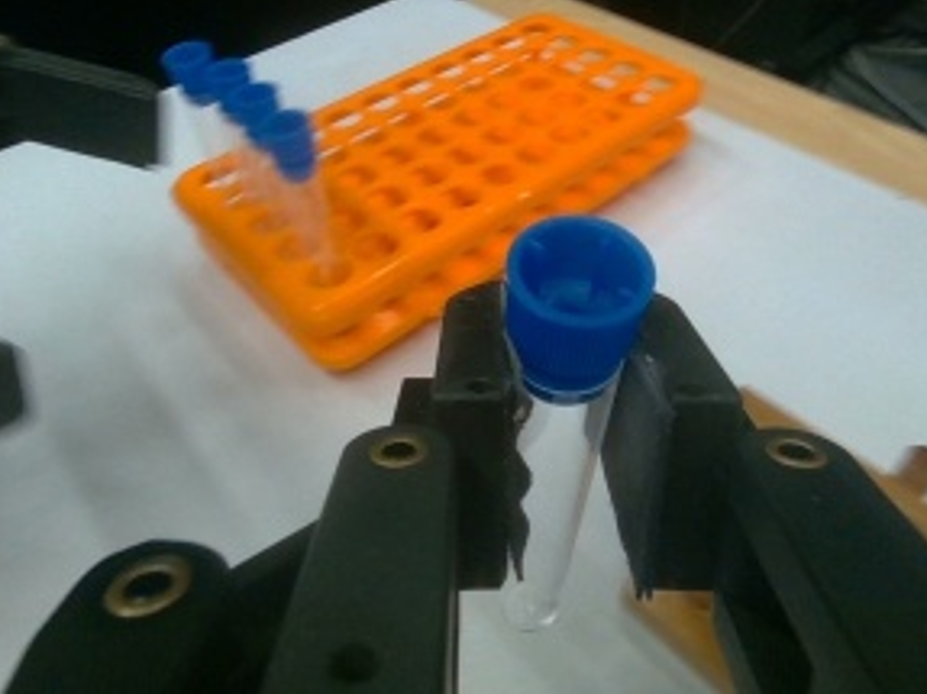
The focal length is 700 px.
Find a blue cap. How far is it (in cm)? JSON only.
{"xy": [579, 298], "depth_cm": 8.5}
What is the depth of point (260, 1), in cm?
114.8
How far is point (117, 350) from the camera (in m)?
0.31
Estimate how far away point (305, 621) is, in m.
0.05
